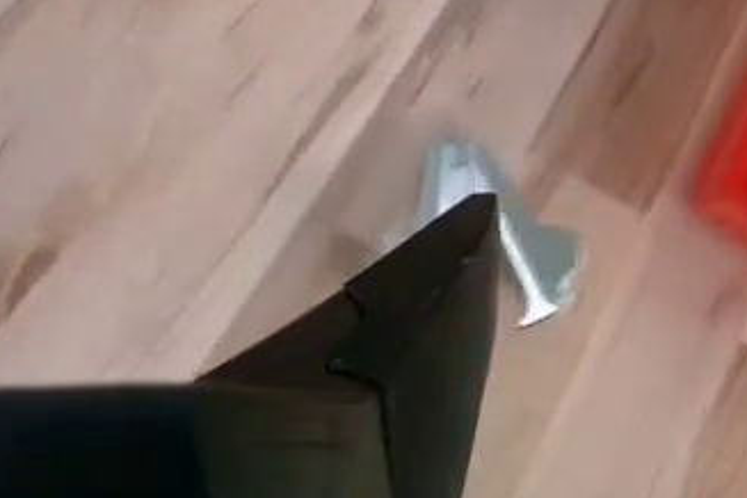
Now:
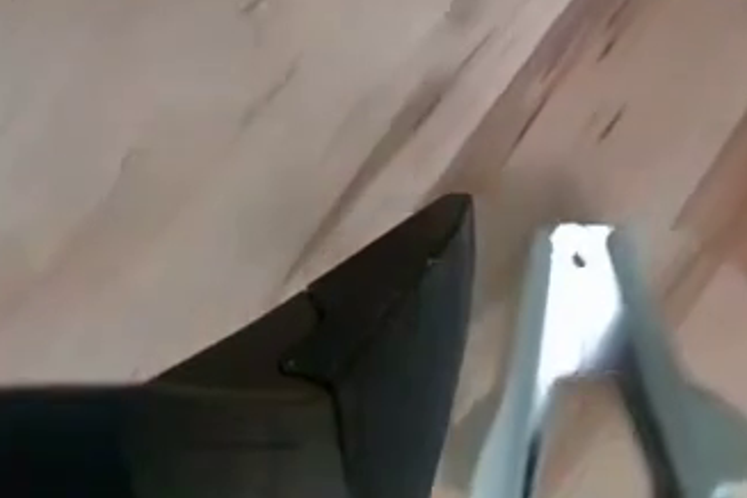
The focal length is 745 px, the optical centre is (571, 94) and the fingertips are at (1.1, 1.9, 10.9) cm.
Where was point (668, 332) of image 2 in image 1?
[531, 218]
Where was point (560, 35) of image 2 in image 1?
[435, 35]
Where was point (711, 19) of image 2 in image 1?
[538, 16]
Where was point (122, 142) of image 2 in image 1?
[149, 119]
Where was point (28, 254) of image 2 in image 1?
[90, 193]
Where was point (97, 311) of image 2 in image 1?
[139, 226]
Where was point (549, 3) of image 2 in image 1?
[426, 14]
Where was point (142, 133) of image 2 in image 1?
[162, 112]
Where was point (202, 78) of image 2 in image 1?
[199, 77]
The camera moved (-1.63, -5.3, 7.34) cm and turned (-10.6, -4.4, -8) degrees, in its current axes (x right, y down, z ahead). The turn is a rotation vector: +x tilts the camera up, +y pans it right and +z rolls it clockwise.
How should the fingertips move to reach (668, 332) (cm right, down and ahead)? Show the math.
Match in image 1: (531, 218)
Lens distortion: small
Without the rotation = (531, 218) rotated by (10.6, 4.4, 8) degrees = (581, 77)
Parallax in y = 77 − 332 = -255 px
Pixels from centre = 77 − 94 = -17 px
Depth = (focal length × move down − pixels from centre × move ahead) / parallax = (745 × (-5.3) − (-17) × 7.34) / (-255) = (-3948.5 − (-124.78)) / (-255) = -3823.72 / (-255) = 15.0 cm
Right of the camera = (x − centre x) × depth / focal length = (668 − 571) × 15.0 / 745 = 2.0 cm
Down from the camera = (y − centre y) × depth / focal length = (332 − 94) × 15.0 / 745 = 4.8 cm
Offset = (right, down, depth) − fingertips = (2.0, 4.8, 15.0) − (1.1, 1.9, 10.9) = (0.9, 2.9, 4.1) cm
If I closed now, would that point be between the fingertips? no
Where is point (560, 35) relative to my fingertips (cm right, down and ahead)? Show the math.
Match in image 1: (435, 35)
Lens distortion: small
Without the rotation = (435, 35) rotated by (10.6, 4.4, 8) degrees = (509, -121)
Parallax in y = -121 − 35 = -156 px
Pixels from centre = -121 − 94 = -215 px
Depth = (focal length × move down − pixels from centre × move ahead) / parallax = (745 × (-5.3) − (-215) × 7.34) / (-156) = (-3948.5 − (-1578.1)) / (-156) = -2370.4 / (-156) = 15.2 cm
Right of the camera = (x − centre x) × depth / focal length = (560 − 571) × 15.2 / 745 = -0.2 cm
Down from the camera = (y − centre y) × depth / focal length = (35 − 94) × 15.2 / 745 = -1.2 cm
Offset = (right, down, depth) − fingertips = (-0.2, -1.2, 15.2) − (1.1, 1.9, 10.9) = (-1.3, -3.1, 4.3) cm
If I closed now, would that point be between the fingertips? no
